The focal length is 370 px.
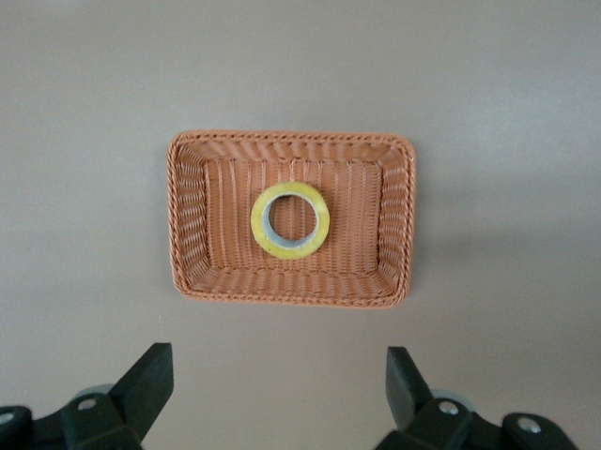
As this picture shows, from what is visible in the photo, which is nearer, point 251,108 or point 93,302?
point 251,108

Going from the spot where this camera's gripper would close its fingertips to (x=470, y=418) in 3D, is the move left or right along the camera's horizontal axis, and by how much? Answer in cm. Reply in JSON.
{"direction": "right", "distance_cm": 5.7}

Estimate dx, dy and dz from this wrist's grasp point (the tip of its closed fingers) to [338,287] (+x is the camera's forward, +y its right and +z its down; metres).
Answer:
(0.389, 0.064, 0.026)

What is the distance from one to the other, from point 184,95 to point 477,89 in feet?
1.442

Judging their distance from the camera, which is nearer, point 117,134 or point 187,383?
point 117,134

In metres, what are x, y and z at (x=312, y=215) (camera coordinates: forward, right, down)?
(0.569, 0.014, -0.022)

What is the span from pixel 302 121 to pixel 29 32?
0.441m

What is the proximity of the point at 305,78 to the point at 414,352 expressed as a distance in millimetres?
467

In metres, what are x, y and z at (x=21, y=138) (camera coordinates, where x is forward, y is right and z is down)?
(0.579, -0.454, -0.146)

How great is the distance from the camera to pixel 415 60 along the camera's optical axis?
531 mm

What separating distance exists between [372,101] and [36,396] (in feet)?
2.518

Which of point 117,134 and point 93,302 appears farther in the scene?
point 93,302

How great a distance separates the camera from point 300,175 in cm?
55.9

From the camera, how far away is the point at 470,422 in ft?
0.326

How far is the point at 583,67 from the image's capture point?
0.520 metres

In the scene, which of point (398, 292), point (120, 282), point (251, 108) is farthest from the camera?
point (120, 282)

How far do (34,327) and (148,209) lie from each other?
30.1cm

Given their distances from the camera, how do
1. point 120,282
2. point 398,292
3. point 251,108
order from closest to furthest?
point 398,292, point 251,108, point 120,282

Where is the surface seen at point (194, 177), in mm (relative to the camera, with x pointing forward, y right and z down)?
(553, -165, -78)

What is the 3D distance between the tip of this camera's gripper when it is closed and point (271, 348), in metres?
0.467

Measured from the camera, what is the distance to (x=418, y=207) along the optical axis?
56.2cm

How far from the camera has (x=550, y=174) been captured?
544mm

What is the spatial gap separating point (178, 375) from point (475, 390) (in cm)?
50.2

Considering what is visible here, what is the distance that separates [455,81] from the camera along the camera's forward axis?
0.532 meters

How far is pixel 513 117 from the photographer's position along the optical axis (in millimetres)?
535

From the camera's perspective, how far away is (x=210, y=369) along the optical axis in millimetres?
621

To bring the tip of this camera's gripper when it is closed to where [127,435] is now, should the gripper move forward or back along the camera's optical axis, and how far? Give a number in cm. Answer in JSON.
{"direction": "back", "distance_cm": 7.8}
